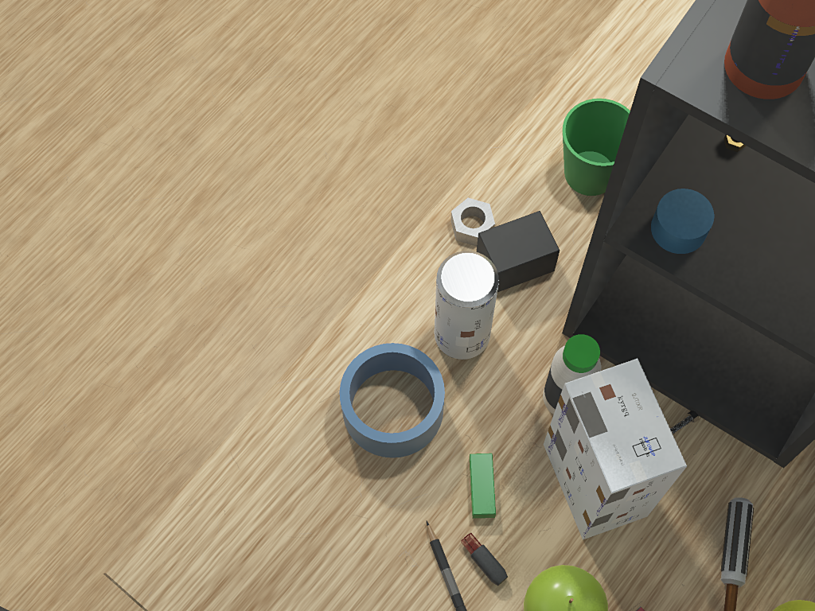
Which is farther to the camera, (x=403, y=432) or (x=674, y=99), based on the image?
(x=403, y=432)

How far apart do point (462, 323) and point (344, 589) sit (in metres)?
0.255

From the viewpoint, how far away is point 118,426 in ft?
6.407

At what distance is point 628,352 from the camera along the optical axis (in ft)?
3.663

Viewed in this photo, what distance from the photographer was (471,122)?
7.131 ft

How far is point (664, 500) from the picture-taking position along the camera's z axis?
1.072 metres

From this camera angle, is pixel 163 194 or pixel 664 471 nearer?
pixel 664 471

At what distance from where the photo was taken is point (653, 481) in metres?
0.920

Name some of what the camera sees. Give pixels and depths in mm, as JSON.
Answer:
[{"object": "nut", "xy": [471, 211], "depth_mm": 1175}, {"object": "screwdriver", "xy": [736, 548], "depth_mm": 1033}]

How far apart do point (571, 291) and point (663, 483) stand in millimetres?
265

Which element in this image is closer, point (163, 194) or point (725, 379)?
point (725, 379)

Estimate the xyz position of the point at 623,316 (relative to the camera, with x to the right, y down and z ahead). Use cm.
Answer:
(20.5, 1.0, 113.1)

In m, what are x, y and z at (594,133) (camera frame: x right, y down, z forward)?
(0.185, -0.171, 1.184)

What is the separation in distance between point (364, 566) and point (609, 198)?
39.9cm

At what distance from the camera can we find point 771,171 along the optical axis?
0.952 meters

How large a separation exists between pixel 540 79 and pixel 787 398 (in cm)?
122.5

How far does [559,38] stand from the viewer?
224.4 cm

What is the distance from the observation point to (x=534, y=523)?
1065 mm
